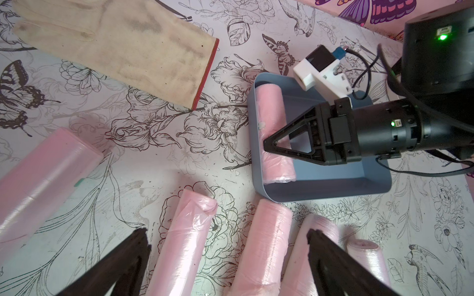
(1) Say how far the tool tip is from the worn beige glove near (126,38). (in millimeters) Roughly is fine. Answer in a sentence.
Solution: I estimate 266 mm.
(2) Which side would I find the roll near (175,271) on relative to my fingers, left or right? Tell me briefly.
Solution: Going by the photo, left.
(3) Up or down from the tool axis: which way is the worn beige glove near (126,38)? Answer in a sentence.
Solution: For pointing at the worn beige glove near (126,38), the required vertical shift in the tool frame is up.
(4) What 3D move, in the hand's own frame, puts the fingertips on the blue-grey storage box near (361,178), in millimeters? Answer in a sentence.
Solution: Shift 261 mm right, 115 mm down and 203 mm forward.
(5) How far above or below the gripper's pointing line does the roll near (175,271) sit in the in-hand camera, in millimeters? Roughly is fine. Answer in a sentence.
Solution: That's 95 mm down, gripper frame.
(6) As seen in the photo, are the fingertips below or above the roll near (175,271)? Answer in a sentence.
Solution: In the photo, the fingertips are above the roll near (175,271).
